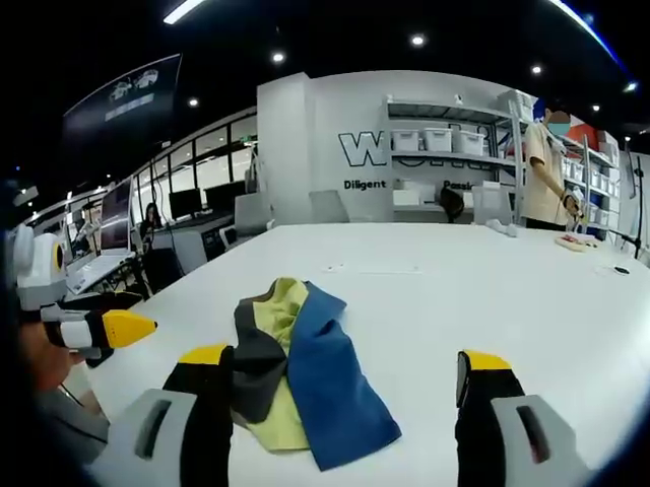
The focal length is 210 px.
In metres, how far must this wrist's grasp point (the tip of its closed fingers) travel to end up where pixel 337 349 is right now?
0.146

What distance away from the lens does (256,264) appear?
643 millimetres

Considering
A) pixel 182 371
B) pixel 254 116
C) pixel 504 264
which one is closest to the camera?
pixel 182 371

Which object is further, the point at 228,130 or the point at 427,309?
the point at 228,130

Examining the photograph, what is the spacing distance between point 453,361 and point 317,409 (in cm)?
18.8

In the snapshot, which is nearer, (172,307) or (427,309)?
(427,309)

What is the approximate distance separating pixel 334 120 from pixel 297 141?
58.6cm

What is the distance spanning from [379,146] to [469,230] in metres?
1.981

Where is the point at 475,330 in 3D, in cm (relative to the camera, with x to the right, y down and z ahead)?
(22.6, 12.4, 28.3)

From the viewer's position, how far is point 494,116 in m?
1.538

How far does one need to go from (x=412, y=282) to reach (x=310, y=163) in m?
2.351

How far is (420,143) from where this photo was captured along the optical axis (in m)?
1.913

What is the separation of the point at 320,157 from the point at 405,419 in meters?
2.823

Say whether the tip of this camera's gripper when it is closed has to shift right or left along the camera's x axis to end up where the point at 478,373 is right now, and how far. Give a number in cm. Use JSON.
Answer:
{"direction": "right", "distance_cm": 5.1}

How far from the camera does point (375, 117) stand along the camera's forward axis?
2.284m

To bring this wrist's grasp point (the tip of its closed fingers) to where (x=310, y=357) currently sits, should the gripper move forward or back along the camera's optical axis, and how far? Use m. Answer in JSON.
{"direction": "forward", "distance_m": 0.105}

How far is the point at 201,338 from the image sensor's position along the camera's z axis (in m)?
0.309

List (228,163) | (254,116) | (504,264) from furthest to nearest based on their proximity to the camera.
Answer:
(228,163) → (254,116) → (504,264)

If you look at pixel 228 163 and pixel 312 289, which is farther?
pixel 228 163

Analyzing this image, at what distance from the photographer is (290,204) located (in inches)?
100.88

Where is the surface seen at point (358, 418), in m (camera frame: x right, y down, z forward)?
(0.020, 0.165, 0.170)

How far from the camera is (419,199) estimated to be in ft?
6.729

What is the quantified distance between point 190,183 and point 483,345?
5.030 metres

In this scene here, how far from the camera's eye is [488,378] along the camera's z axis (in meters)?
0.064

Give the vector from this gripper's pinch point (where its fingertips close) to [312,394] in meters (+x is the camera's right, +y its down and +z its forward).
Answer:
(-0.039, 0.098, 0.071)

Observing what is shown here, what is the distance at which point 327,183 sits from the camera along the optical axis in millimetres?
2676

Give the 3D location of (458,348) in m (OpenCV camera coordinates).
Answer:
(0.176, 0.137, 0.256)
